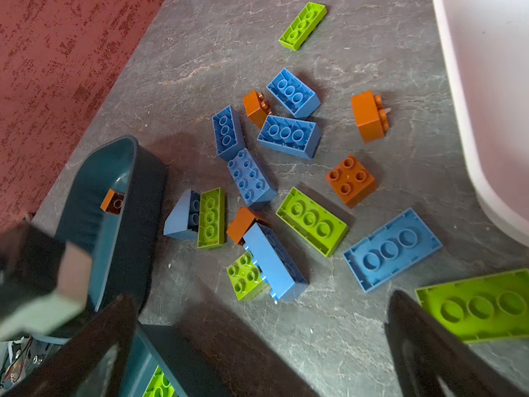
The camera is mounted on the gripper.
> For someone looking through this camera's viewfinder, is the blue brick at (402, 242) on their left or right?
right
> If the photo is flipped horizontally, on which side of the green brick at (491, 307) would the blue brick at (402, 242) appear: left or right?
right
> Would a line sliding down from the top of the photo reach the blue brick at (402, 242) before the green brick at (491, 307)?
yes
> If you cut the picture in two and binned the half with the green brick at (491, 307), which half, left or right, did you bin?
right
